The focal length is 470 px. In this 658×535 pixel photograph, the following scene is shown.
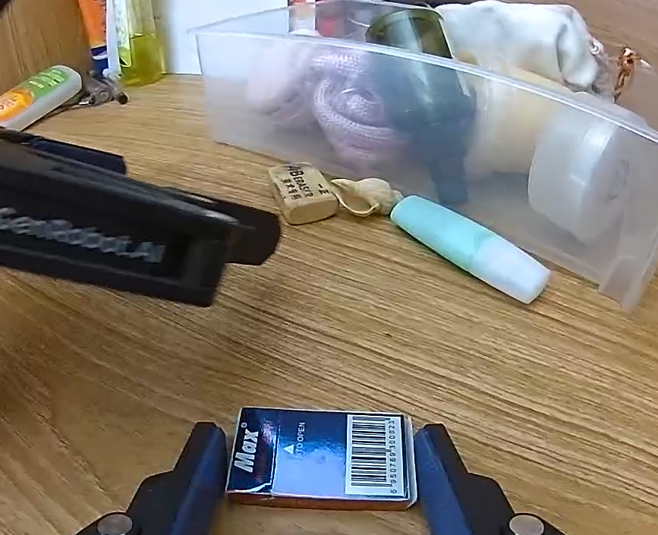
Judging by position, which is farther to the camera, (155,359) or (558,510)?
(155,359)

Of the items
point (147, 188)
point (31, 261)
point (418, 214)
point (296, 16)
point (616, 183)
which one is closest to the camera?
point (31, 261)

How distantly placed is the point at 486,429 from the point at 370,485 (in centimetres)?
4.3

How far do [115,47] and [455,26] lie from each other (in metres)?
0.358

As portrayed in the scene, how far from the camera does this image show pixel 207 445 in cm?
9.8

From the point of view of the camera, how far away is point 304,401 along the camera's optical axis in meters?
0.137

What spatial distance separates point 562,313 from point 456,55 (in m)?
0.126

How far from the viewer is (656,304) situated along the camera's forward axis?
0.174 m

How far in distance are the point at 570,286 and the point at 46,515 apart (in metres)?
0.209

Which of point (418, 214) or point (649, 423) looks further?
point (418, 214)

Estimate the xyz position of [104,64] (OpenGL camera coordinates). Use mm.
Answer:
(-234, 222, -426)

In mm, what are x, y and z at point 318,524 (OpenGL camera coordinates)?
(-2, -65, -106)

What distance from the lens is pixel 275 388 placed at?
0.462 feet

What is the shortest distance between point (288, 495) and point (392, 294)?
90mm

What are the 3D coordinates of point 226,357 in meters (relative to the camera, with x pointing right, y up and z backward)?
(-0.034, -0.029, -0.150)

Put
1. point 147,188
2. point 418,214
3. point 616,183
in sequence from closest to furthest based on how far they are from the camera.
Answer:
point 147,188 < point 616,183 < point 418,214

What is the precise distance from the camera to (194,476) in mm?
83

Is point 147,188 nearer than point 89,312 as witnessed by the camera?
Yes

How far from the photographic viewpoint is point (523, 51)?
0.215m

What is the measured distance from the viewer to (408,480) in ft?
0.358

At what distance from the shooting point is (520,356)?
15.2 centimetres

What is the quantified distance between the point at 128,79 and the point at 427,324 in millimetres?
379

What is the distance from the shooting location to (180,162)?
0.262 metres
